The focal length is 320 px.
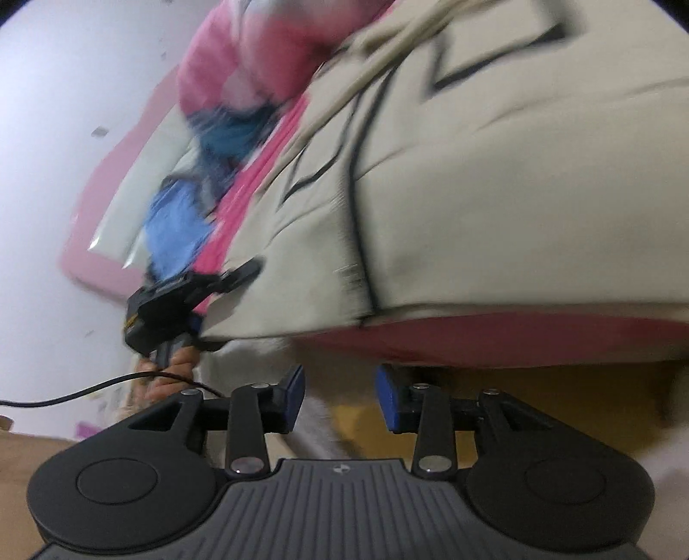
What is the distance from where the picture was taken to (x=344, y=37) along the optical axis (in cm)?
46.4

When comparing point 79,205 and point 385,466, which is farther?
point 79,205

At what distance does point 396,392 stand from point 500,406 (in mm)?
33

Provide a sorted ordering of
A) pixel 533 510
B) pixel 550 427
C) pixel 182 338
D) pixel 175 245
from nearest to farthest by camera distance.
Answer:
pixel 533 510, pixel 550 427, pixel 182 338, pixel 175 245

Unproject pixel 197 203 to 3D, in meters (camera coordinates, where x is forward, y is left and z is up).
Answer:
(0.821, 0.405, 0.263)

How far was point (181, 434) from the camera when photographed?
6.2 centimetres

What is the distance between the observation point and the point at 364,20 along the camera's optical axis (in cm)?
42.8

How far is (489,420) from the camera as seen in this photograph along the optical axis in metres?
0.069

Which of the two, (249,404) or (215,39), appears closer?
(249,404)

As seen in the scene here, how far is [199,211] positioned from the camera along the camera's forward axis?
82.0 centimetres

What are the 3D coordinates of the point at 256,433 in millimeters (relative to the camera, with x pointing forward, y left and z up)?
(67, 19, -31)

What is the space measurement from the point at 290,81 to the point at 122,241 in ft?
3.023

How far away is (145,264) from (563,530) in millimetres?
1305

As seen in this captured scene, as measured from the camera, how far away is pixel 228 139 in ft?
2.355

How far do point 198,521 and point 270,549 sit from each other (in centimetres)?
1.3

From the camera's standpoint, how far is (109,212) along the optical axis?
1.013 metres

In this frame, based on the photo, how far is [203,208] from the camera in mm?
824

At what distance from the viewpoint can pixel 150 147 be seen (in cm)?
111.1

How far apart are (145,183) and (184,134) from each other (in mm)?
300

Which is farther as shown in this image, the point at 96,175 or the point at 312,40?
the point at 96,175

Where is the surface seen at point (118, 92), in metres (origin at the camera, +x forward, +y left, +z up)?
(1.041, 1.079, 0.987)

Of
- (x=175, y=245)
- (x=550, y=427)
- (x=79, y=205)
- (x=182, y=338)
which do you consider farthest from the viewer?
(x=79, y=205)

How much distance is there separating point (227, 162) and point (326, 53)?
43.6 centimetres
